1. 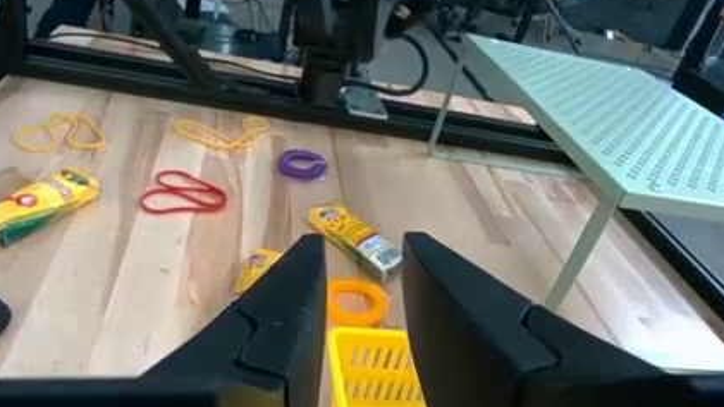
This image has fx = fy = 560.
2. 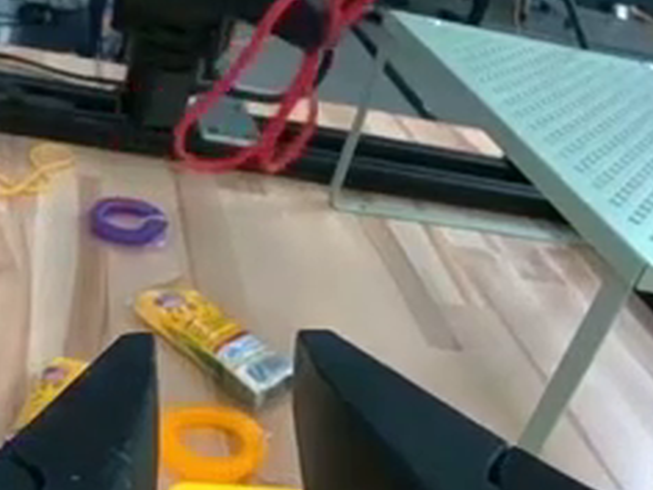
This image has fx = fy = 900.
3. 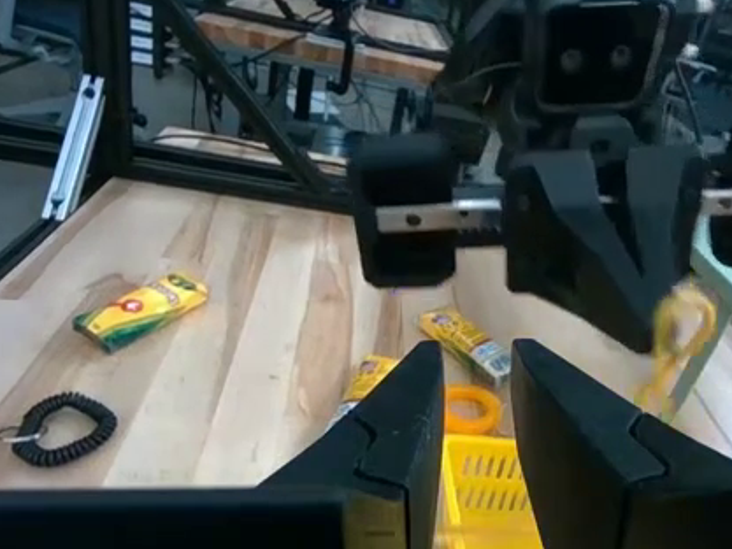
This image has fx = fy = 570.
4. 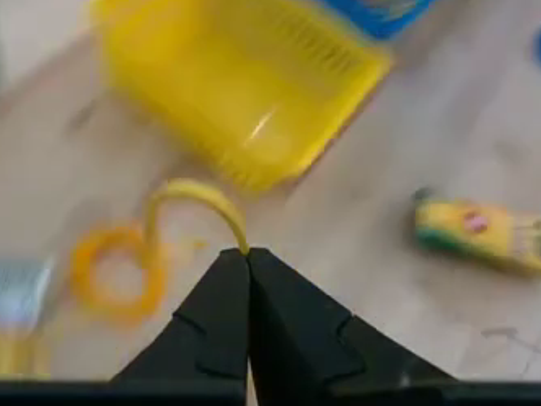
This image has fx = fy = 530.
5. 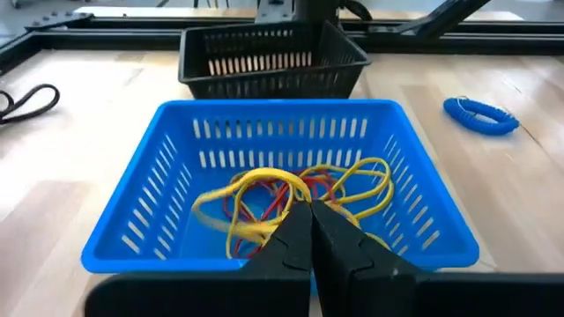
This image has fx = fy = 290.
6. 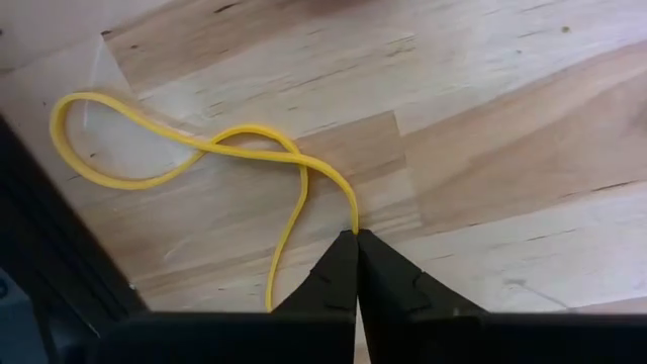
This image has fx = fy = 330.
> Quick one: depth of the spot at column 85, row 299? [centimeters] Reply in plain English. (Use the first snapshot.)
Looking through the camera, the spot at column 85, row 299 is about 36.7 centimeters away.
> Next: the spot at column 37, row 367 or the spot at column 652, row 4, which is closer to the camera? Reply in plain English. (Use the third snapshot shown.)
The spot at column 37, row 367 and the spot at column 652, row 4 differ in depth, and the closer of them is the spot at column 652, row 4.
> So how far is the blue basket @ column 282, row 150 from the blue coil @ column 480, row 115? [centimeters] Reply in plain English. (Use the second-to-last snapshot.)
The distance separating the blue basket @ column 282, row 150 and the blue coil @ column 480, row 115 is roughly 20.4 centimeters.
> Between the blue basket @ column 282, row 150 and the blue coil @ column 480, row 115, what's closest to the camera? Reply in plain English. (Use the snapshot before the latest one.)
Depth-wise, of the blue basket @ column 282, row 150 and the blue coil @ column 480, row 115, the nearer is the blue basket.
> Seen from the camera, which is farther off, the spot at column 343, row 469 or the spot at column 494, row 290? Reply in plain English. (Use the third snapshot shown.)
Checking the spot at column 343, row 469 against the spot at column 494, row 290, the farther from the camera turns out to be the spot at column 494, row 290.
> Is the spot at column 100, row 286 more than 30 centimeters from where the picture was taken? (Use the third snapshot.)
Yes
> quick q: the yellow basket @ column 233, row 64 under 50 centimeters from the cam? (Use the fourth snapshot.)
Yes
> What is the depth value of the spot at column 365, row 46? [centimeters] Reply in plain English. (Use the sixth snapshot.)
The estimated depth of the spot at column 365, row 46 from the camera is 7.5 centimeters.
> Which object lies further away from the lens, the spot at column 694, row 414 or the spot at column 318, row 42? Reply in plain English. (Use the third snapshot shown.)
Of the two, the spot at column 694, row 414 and the spot at column 318, row 42, the farther is the spot at column 318, row 42.
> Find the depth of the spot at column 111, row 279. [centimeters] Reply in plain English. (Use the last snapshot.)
Relative to the camera, the spot at column 111, row 279 sits at a depth of 10.9 centimeters.
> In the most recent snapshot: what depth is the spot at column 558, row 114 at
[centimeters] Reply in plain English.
The spot at column 558, row 114 is at a depth of 7.8 centimeters.
